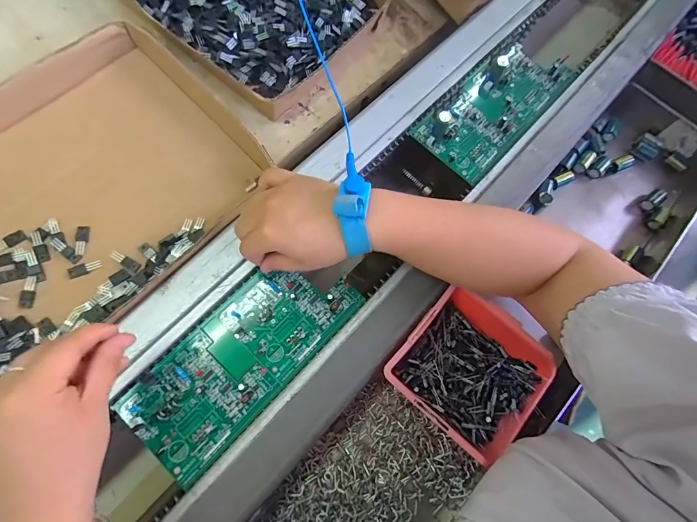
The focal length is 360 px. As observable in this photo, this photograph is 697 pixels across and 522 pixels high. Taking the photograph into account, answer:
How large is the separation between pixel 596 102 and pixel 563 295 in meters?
0.279

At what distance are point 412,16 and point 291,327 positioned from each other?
0.445 metres

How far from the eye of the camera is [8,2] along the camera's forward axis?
0.392 meters

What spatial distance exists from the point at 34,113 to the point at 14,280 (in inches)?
6.67

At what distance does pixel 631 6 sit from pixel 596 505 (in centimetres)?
82.4

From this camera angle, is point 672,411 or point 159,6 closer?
point 672,411

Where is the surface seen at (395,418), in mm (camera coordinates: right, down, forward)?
(48, 160, 365)

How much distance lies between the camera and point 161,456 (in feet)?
0.986

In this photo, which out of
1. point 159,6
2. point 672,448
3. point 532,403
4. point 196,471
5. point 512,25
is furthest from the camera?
point 512,25

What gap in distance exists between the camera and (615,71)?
45.1 cm

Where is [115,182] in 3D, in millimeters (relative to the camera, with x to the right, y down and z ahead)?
(-236, -80, 366)

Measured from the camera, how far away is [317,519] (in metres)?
0.329

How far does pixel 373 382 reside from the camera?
375 millimetres

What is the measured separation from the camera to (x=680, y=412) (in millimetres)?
200

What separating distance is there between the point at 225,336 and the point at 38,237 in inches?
7.84

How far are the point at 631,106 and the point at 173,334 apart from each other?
2.115ft

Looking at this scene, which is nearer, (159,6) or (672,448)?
(672,448)

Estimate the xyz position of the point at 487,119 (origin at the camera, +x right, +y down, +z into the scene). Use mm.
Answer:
(164, -167, 425)

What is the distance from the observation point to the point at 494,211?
1.052 feet

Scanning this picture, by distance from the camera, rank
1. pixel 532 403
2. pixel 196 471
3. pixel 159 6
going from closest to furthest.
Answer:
pixel 196 471, pixel 532 403, pixel 159 6

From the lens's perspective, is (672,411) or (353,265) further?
(353,265)

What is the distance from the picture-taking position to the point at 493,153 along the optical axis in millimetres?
414

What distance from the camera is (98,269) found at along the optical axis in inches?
13.40
